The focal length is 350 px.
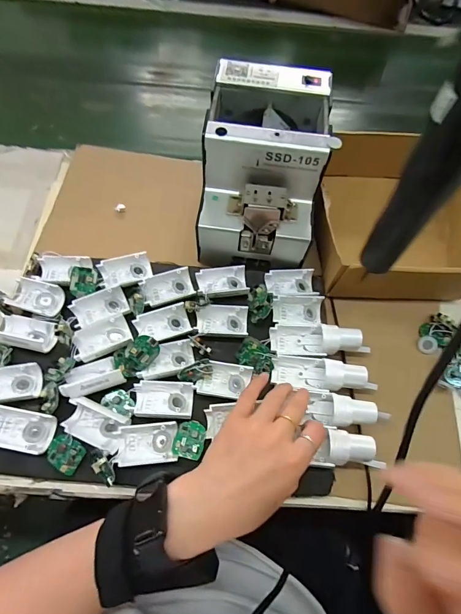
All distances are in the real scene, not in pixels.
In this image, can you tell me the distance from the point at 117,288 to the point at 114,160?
22.2 cm

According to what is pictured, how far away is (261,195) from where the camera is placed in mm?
358

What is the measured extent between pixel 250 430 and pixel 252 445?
0.012 metres

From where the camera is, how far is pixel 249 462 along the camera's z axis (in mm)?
262

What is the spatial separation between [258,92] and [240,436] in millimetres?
353

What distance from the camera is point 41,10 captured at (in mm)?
787

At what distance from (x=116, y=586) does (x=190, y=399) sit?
157mm

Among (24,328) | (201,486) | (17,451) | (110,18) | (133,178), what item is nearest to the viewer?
(201,486)

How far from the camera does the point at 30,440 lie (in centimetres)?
32.3

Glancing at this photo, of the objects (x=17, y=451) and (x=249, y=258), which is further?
(x=249, y=258)

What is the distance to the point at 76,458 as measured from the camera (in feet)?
1.057

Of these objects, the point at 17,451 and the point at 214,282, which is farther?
the point at 214,282

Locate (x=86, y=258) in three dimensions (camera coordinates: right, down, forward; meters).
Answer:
(-0.167, -0.056, 0.402)

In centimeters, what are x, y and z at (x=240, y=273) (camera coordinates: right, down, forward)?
(1.1, -4.0, 41.1)

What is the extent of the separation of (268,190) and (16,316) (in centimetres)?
30.2

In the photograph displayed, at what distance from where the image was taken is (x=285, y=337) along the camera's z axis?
38.6 centimetres

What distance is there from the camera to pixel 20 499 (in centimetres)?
33.3

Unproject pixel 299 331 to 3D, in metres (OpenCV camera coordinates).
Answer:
(0.077, 0.028, 0.385)

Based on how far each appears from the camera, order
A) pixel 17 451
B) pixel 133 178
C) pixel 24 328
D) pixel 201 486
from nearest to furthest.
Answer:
1. pixel 201 486
2. pixel 17 451
3. pixel 24 328
4. pixel 133 178

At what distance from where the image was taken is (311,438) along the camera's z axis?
281 mm

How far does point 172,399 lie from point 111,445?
0.070 m

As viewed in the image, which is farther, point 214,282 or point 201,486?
point 214,282

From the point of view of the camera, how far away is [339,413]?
32.0cm
